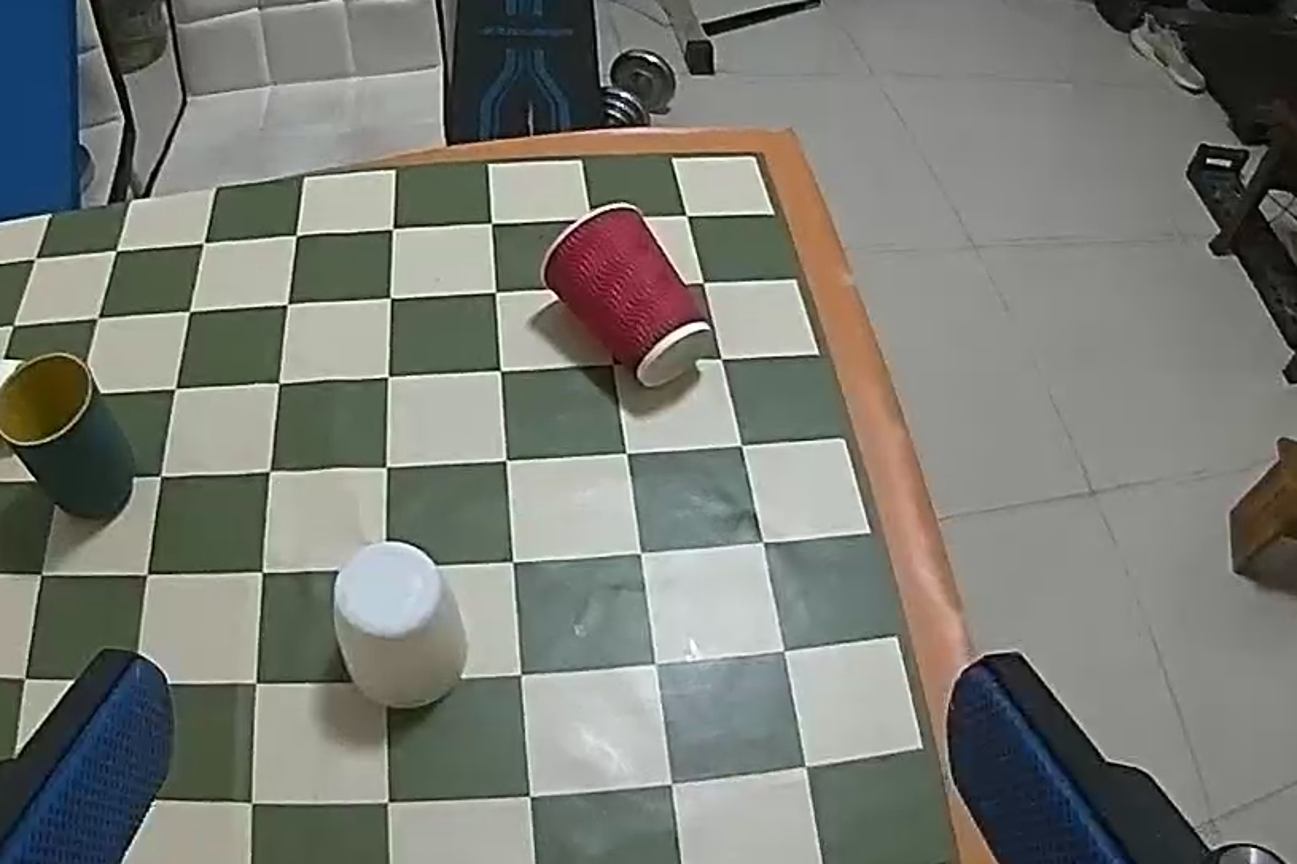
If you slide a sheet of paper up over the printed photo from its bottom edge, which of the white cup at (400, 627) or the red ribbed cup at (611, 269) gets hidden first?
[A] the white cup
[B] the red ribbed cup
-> [A]
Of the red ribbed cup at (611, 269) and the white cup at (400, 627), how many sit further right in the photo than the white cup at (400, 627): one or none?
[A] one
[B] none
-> [A]
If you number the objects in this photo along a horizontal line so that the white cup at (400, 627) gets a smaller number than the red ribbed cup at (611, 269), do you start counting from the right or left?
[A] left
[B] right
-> [A]
